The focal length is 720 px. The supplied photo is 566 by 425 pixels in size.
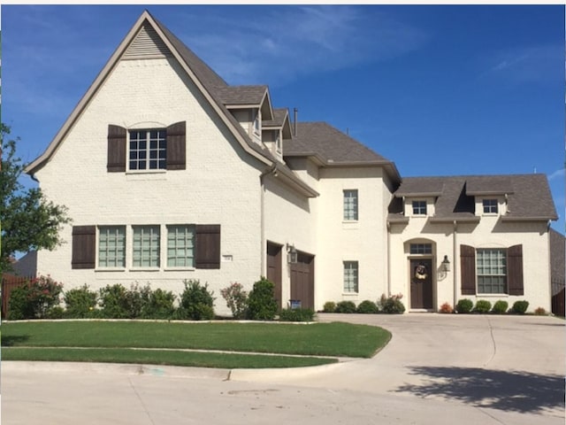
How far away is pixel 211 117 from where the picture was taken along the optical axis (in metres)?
25.0

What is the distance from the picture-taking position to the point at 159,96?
2552cm

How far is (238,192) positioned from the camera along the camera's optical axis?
24.5 metres

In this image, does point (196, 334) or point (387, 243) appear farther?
point (387, 243)

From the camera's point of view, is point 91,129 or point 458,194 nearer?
point 91,129

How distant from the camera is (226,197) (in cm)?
2462

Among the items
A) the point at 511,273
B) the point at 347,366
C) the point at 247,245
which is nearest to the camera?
the point at 347,366

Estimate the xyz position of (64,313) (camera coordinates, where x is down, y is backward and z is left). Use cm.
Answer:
(343, -2448, 742)

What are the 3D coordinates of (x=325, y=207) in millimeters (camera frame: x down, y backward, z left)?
(-217, -32250, -1876)

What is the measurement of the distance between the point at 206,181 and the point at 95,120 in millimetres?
4797

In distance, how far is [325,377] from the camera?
1357cm

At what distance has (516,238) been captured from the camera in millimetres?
31844

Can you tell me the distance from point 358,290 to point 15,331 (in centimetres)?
1566

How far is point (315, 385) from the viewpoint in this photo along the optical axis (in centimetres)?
1273

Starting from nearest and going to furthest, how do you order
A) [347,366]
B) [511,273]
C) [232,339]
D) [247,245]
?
1. [347,366]
2. [232,339]
3. [247,245]
4. [511,273]

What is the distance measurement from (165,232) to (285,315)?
5334 mm

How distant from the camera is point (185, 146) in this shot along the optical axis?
25.1 metres

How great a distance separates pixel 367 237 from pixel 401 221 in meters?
2.07

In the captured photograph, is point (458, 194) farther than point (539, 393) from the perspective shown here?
Yes

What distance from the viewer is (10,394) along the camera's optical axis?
11008 mm

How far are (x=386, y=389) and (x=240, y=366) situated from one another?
2.85 m

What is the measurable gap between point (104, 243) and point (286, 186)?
23.0 feet

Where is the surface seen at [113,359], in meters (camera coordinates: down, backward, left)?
(2.91, -14.36, 3.37)
